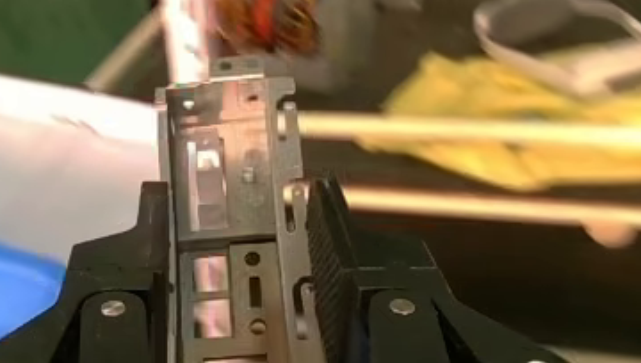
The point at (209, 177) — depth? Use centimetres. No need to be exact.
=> Around 17 cm.
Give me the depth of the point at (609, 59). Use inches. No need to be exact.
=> 44 in.
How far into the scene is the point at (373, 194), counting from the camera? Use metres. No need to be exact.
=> Looks like 1.03 m.
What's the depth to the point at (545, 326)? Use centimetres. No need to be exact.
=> Roughly 127 cm.
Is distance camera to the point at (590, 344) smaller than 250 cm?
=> yes
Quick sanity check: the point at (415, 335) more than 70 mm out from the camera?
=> yes
